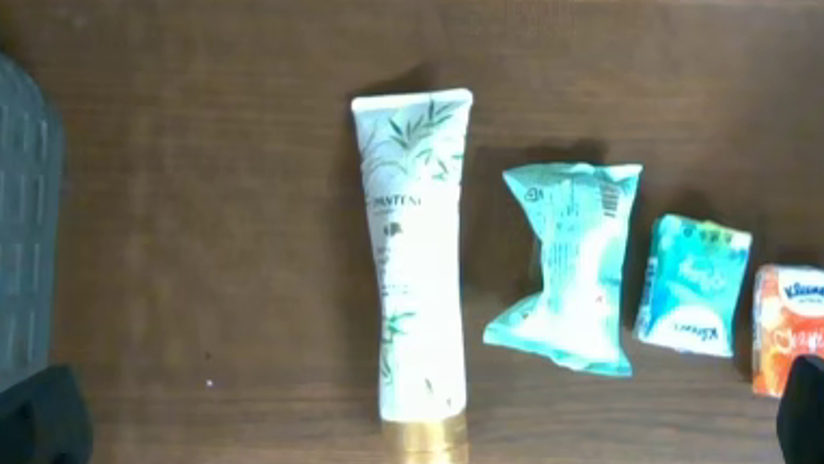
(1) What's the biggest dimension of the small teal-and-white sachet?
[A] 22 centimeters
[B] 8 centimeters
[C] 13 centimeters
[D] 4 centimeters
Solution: [B] 8 centimeters
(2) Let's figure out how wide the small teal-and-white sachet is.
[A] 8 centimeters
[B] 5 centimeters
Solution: [B] 5 centimeters
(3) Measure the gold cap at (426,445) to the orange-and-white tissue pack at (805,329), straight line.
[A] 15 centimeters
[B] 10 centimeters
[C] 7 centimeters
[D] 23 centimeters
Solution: [D] 23 centimeters
